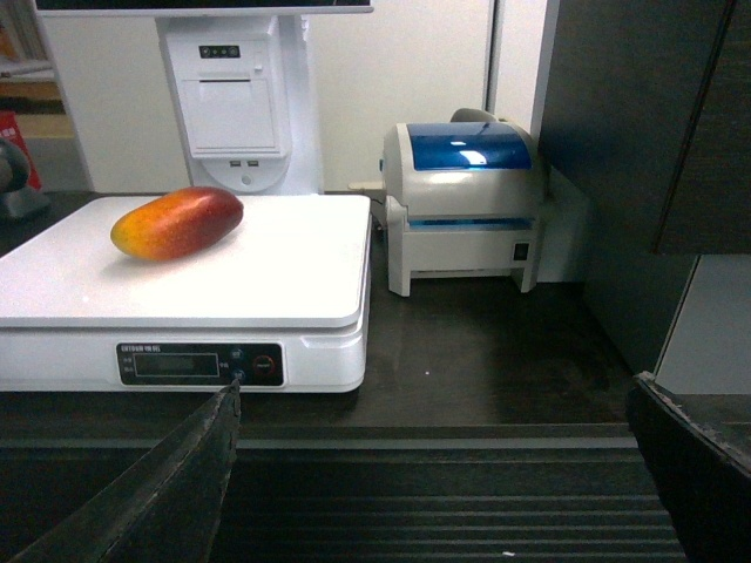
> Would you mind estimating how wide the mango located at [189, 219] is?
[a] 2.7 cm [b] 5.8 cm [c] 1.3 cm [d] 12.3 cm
[b]
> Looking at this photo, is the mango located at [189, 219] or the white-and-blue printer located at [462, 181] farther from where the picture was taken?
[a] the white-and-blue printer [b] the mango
[a]
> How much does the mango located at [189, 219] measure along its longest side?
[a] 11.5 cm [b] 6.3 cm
[a]
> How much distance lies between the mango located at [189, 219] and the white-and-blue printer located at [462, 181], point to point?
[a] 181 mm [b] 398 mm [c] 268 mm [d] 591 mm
[c]
